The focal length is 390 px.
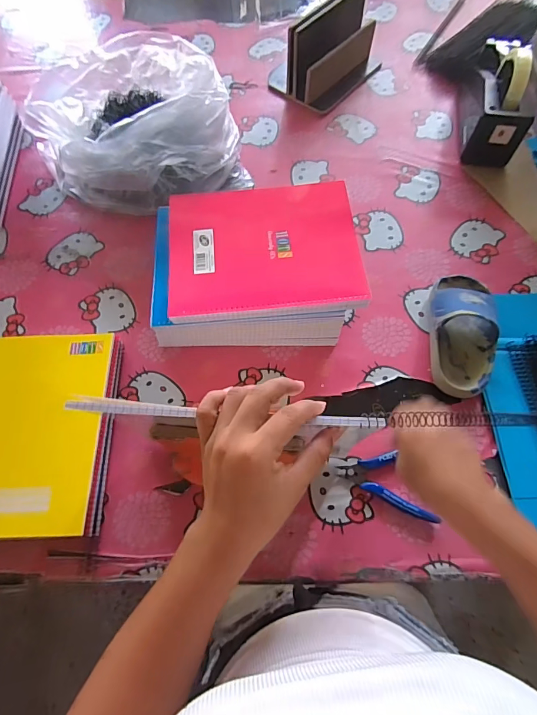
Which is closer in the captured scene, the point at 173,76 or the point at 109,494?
the point at 109,494

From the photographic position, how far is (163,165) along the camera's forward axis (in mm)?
582

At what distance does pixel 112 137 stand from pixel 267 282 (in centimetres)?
32.5

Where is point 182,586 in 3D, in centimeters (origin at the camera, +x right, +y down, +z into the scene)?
(-6.0, 16.0, 27.6)

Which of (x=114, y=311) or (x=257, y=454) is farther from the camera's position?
(x=114, y=311)

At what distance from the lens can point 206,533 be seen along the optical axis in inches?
10.88

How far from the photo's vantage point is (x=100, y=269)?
24.33 inches

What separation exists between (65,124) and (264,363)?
0.452m

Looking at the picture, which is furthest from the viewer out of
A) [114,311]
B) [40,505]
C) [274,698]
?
[114,311]

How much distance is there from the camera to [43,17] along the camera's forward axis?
1.593 meters

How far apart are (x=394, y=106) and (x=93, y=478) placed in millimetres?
823

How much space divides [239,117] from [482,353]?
61.1 cm

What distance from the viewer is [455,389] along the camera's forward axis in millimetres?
504

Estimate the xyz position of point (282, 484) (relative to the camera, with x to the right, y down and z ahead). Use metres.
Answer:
(0.010, 0.089, 0.275)

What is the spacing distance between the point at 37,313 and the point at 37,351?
0.246ft

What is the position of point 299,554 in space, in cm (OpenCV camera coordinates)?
(3.5, 22.2, 44.6)

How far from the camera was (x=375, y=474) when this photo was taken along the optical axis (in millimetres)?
475

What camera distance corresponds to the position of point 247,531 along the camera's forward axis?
27.0cm

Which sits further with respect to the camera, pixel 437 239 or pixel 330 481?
pixel 437 239

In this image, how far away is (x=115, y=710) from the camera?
268 millimetres

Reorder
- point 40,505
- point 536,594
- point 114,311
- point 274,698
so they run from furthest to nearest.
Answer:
1. point 114,311
2. point 40,505
3. point 536,594
4. point 274,698

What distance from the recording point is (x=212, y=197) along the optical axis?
1.844ft

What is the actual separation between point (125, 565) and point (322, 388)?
317mm
